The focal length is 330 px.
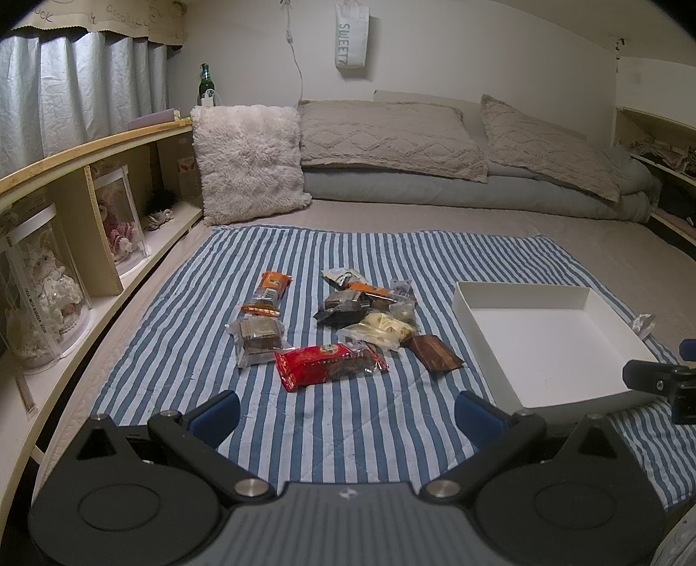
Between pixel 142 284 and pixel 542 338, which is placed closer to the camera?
pixel 542 338

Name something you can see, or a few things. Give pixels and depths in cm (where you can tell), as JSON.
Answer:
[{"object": "orange bar", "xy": [269, 292], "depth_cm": 52.7}, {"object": "flat brown foil packet", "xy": [436, 353], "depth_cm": 43.7}, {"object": "quilted blue-and-white striped cloth", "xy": [174, 314], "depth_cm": 47.3}, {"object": "clear-wrapped brown square cake", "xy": [258, 338]}, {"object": "crumpled silvery wrapper", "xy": [644, 322]}, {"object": "glossy red wrapper", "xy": [329, 362], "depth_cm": 40.1}]

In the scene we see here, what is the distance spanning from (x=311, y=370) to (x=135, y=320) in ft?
1.14

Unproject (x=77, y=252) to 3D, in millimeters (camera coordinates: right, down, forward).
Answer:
(-492, -120, 430)

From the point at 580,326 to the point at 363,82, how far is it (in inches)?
50.32

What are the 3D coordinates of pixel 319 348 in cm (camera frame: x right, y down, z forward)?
(-3.6, 3.9, 41.5)

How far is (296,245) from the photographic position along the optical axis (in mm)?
741

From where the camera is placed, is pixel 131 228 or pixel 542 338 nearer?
pixel 542 338

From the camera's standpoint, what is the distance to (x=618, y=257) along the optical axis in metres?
0.81

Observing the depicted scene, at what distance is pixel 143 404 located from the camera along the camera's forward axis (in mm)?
324

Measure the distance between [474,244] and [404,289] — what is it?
1.057 feet

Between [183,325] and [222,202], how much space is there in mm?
513

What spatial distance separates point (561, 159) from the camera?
1.04 meters

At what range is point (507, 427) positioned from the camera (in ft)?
0.31

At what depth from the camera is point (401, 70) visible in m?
1.11

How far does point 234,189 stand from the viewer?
82.1 cm

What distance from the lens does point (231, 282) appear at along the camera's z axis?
576mm

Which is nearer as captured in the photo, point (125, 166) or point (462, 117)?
point (125, 166)
